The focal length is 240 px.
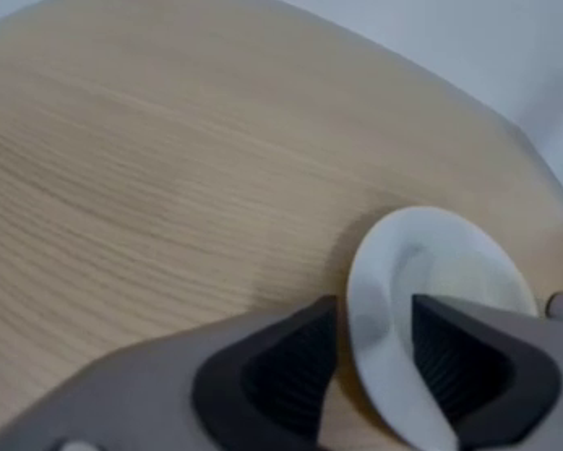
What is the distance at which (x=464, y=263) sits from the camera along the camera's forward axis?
14.6 cm

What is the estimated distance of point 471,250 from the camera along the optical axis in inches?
5.72

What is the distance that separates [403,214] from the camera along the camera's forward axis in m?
0.144

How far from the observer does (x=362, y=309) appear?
0.401 feet

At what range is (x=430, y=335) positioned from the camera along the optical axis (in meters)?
0.079

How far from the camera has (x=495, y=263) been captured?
0.135m
